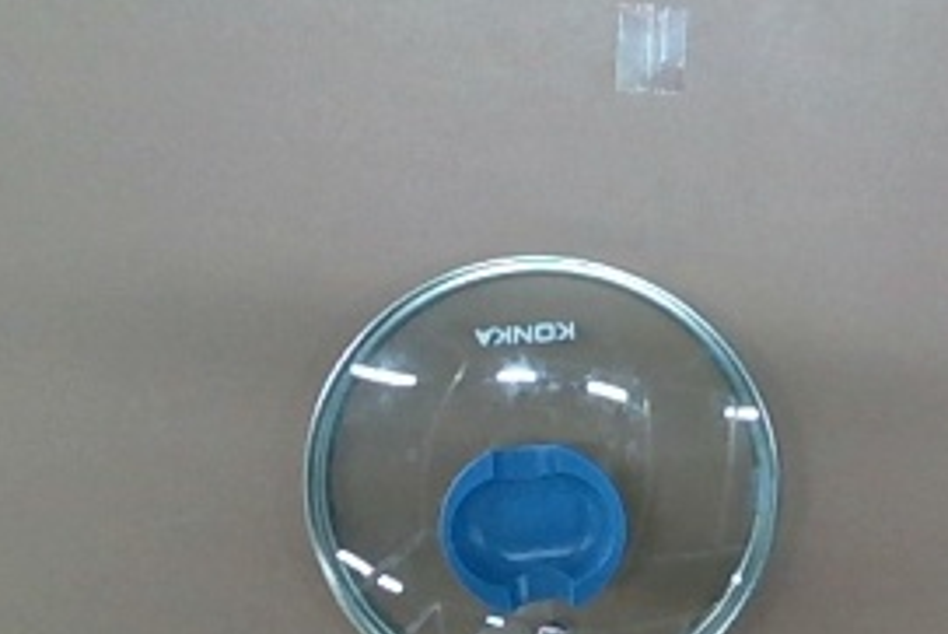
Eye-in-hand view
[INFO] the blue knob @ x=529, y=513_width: 0.061m
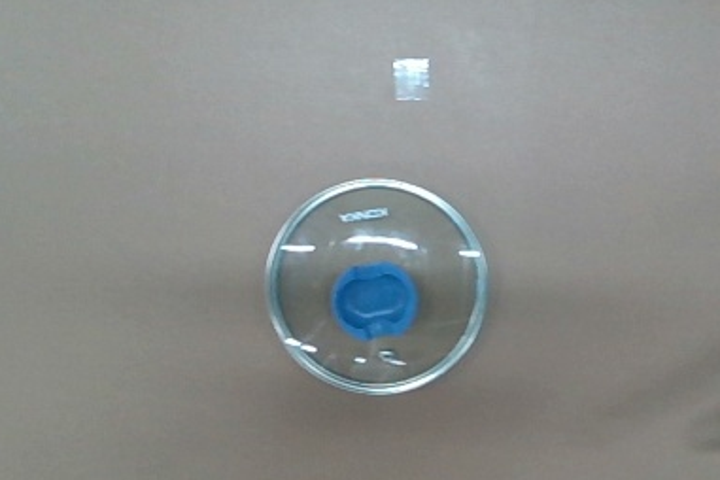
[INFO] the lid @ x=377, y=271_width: 0.172m
